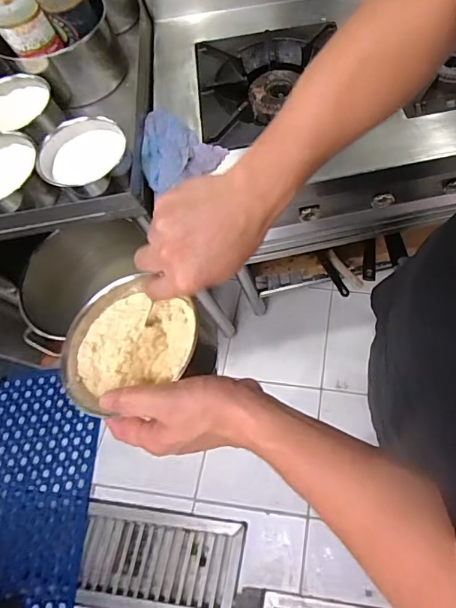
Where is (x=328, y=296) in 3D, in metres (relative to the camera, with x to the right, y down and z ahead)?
(0.336, -0.046, 1.450)

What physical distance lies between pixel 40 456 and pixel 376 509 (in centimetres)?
133.8

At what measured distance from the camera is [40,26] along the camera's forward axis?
25.88 inches

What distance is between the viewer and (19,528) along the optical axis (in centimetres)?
149.1

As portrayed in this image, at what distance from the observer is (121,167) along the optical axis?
2.231 ft

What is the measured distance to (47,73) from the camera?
0.732 meters

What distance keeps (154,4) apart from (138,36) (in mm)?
85

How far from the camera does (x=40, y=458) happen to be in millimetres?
1535

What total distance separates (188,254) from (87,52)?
0.613 m

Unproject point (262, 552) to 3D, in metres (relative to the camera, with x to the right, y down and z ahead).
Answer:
(0.120, 0.581, 1.347)

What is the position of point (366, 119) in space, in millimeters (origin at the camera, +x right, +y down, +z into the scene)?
(109, -147, 311)

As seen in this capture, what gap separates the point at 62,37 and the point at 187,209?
0.547m

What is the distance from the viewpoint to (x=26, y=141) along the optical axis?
70.0cm

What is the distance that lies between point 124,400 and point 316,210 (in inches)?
21.60

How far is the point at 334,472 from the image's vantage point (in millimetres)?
377

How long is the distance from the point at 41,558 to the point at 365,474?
1290 mm

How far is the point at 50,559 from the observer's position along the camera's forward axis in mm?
1447

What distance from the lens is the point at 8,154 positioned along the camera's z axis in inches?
28.17
